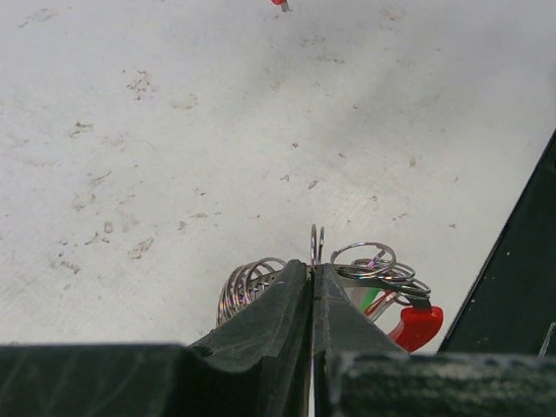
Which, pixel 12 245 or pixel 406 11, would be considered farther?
pixel 406 11

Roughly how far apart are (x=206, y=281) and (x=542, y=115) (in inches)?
14.74

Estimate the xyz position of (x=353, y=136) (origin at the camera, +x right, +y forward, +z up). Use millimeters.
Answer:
(72, 408, 67)

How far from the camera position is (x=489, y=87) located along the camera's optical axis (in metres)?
0.45

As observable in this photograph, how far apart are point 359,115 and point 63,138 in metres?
0.27

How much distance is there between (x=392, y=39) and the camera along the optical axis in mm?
479

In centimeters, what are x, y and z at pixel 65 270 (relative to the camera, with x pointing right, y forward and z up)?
(-15.4, 33.7, -4.5)

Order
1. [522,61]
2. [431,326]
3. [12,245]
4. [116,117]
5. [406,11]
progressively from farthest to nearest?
[406,11]
[522,61]
[116,117]
[12,245]
[431,326]

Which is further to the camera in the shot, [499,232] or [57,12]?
[57,12]

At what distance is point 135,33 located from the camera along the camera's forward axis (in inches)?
18.44

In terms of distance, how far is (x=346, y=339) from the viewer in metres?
0.08

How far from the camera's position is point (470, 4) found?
51.8cm

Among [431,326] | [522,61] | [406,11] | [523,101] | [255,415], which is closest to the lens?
[255,415]

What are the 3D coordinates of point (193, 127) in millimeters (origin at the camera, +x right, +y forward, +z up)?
(-75, 408, 73)

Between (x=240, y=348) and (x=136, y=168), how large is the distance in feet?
1.09

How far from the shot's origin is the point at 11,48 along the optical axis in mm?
451

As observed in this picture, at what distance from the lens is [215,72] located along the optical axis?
0.45 meters

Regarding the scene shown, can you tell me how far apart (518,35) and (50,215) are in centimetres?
52.3

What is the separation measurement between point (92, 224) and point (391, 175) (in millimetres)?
250

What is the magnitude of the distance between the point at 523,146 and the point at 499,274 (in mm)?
147

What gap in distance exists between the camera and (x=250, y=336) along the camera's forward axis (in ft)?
0.27

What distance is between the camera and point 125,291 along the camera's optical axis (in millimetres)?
330
